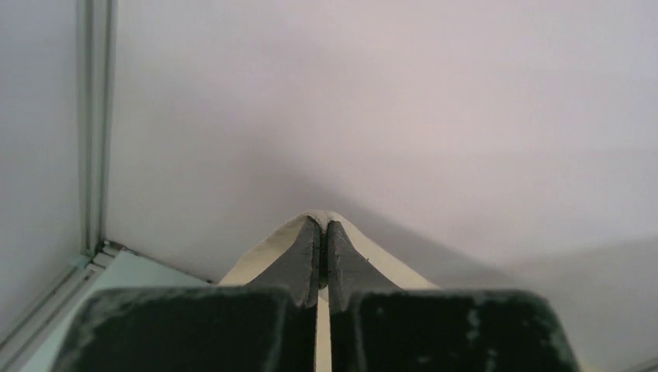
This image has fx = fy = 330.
The range offset of the point at (431, 218) beyond the point at (210, 94) is 0.082 m.
Comparing the point at (430, 260) with the point at (428, 53), the nearer to the camera is the point at (428, 53).
By my estimate, the point at (158, 21) is 0.424 m from the camera.
The actual distance between the point at (210, 94) and the point at (431, 218) is close to 0.395 m.
Measured from the camera, the closer of the point at (432, 85) and the point at (189, 188) is the point at (432, 85).
